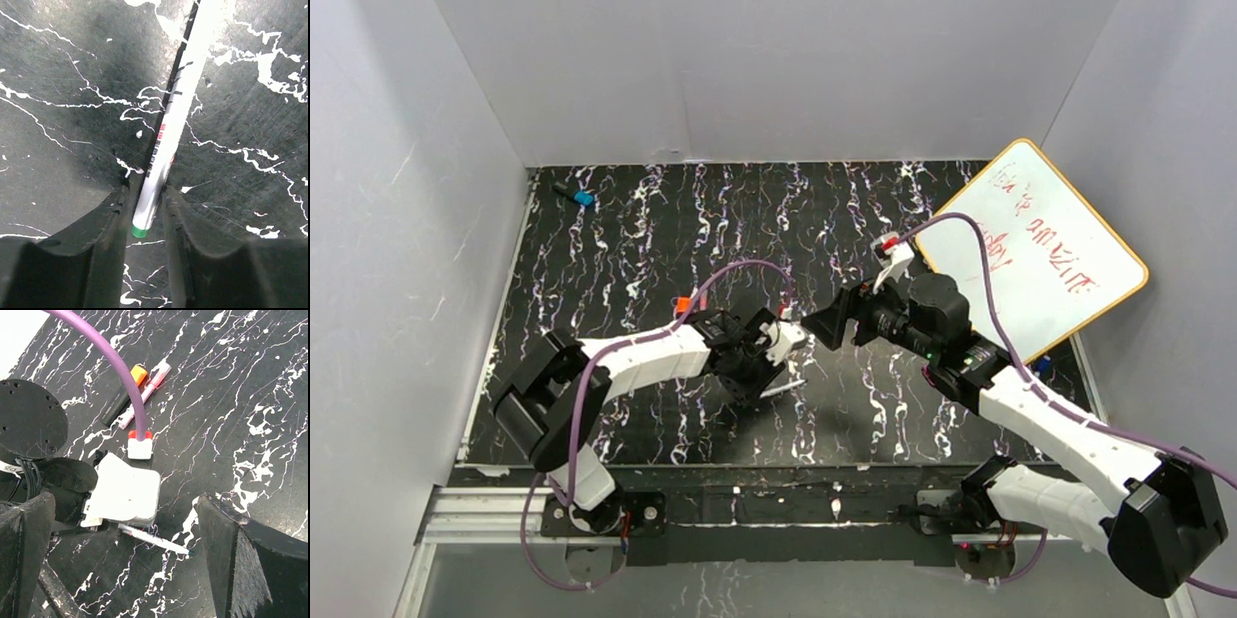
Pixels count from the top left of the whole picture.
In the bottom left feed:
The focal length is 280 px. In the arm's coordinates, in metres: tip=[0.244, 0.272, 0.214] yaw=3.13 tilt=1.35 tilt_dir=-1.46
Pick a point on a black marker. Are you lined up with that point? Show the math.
Black marker: at (118, 406)
Spot straight below the gripper: (215, 549)
Offset right in the image ≈ -0.119 m
Offset up in the image ≈ 0.224 m
Image right, in the arm's axes = (cos(yaw), sin(yaw)) = (cos(3.13), sin(3.13)) = (-1.000, 0.012)
Image up, in the arm's axes = (-sin(yaw), cos(yaw)) = (-0.012, -1.000)
Move = offset right × image right + offset up × image up = -0.119 × (-1.000, 0.012) + 0.224 × (-0.012, -1.000) = (0.116, -0.225) m
New position = tip + move = (0.244, 0.272) + (0.116, -0.225) = (0.360, 0.047) m
Distance to move = √(0.116² + (-0.225)²) = 0.253 m
Lined up (within 0.02 m)? 0.253 ≥ 0.02, so no
